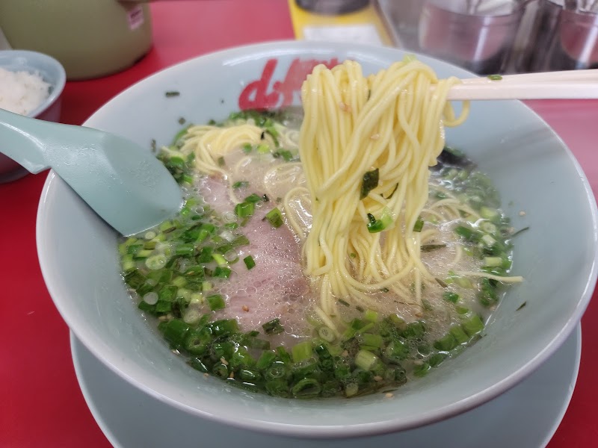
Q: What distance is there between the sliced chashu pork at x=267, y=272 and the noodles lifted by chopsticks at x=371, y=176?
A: ~55 millimetres
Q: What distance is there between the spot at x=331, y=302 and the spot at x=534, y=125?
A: ~105 millimetres
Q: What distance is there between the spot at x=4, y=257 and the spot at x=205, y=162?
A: ~94 millimetres
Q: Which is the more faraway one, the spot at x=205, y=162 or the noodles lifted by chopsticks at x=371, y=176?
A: the spot at x=205, y=162
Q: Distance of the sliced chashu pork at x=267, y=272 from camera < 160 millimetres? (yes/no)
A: no
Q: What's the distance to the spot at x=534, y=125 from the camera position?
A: ~223 millimetres
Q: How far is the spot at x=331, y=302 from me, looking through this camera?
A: ~208 millimetres
